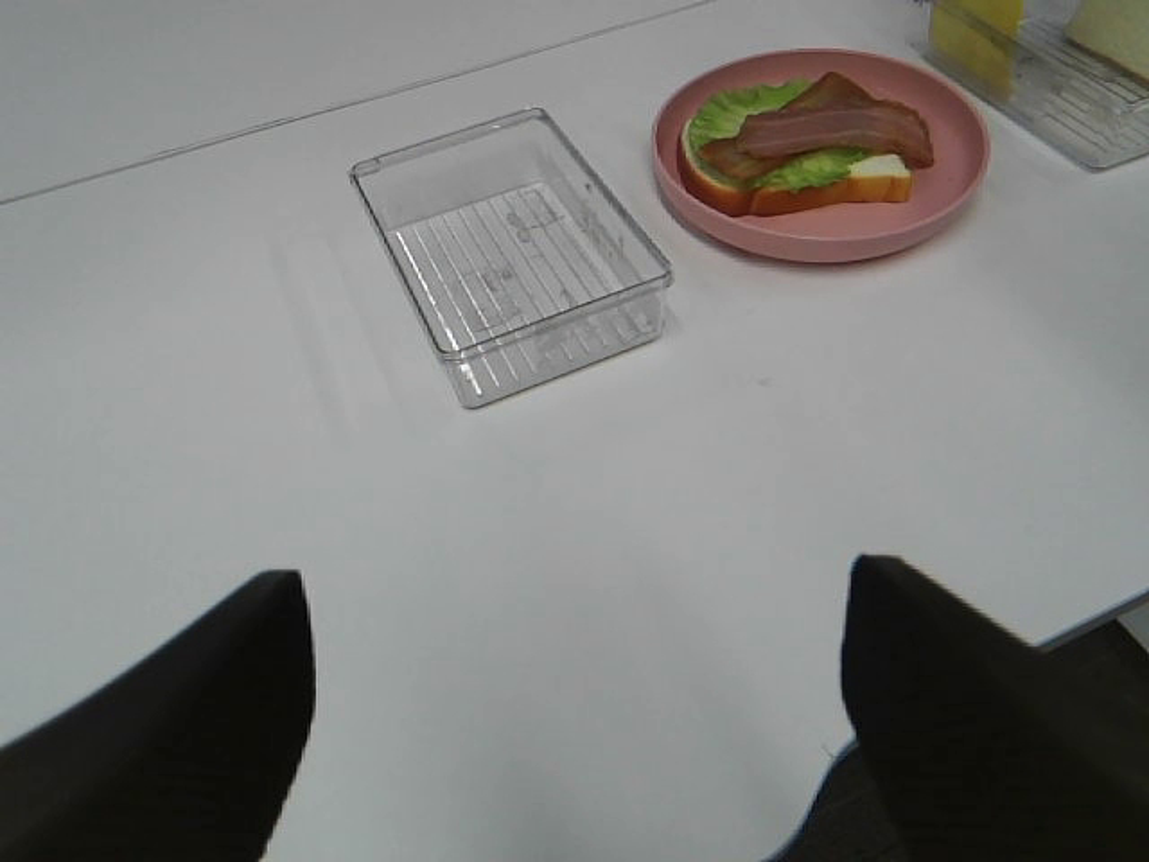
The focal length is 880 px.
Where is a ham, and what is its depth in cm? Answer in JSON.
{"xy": [835, 112], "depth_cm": 56.8}
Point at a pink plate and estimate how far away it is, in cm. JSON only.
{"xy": [848, 232], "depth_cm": 54.1}
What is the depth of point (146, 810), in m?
0.077
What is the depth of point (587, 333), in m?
0.479
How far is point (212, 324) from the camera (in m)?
0.539
